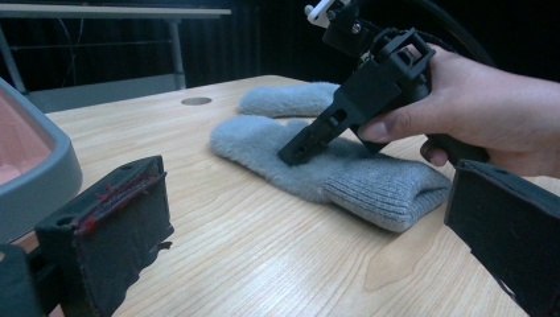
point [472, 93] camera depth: 17.7 cm
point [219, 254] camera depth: 17.7 cm
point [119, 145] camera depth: 31.6 cm
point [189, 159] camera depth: 29.1 cm
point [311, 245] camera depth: 18.6 cm
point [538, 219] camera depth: 6.1 cm
